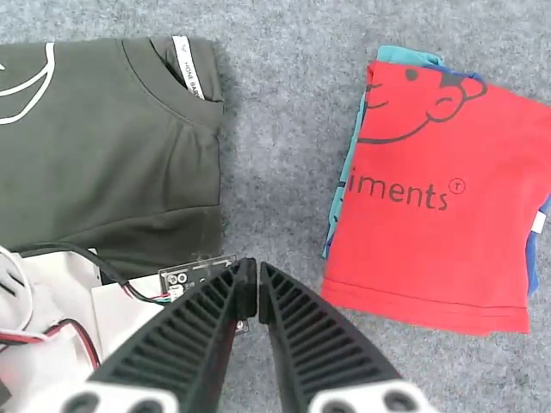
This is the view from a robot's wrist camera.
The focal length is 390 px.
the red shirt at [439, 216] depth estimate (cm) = 27.2
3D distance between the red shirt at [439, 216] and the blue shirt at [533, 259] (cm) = 8.3
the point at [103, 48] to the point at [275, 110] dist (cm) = 13.5
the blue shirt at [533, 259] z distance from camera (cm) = 28.7
